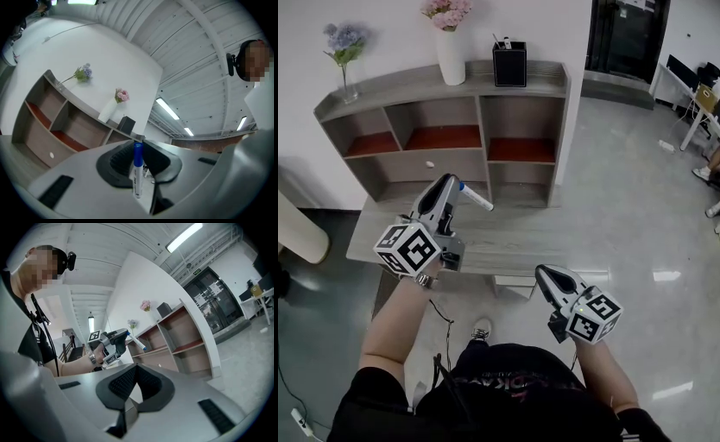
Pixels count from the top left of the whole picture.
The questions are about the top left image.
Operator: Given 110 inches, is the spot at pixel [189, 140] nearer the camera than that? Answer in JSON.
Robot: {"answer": false}
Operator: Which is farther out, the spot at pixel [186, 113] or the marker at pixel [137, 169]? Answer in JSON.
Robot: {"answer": "spot at pixel [186, 113]"}
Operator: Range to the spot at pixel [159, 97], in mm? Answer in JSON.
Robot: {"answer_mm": 1668}
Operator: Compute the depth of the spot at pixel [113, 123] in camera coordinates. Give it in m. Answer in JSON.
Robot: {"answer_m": 0.481}
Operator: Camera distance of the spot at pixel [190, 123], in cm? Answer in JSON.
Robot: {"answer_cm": 277.4}
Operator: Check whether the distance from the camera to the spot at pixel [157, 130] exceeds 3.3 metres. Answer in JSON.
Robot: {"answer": true}
